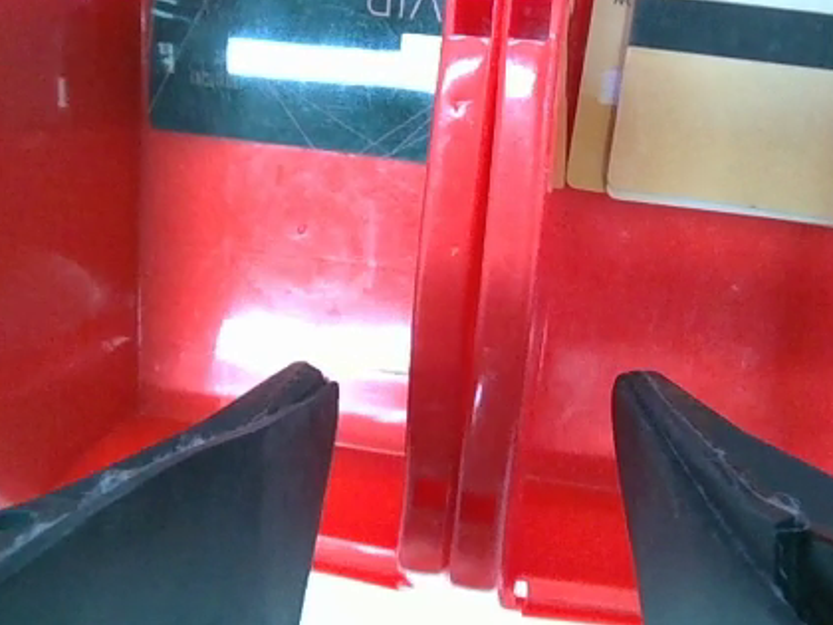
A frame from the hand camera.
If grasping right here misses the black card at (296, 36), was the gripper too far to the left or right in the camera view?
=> right
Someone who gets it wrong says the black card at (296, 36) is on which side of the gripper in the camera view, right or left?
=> right
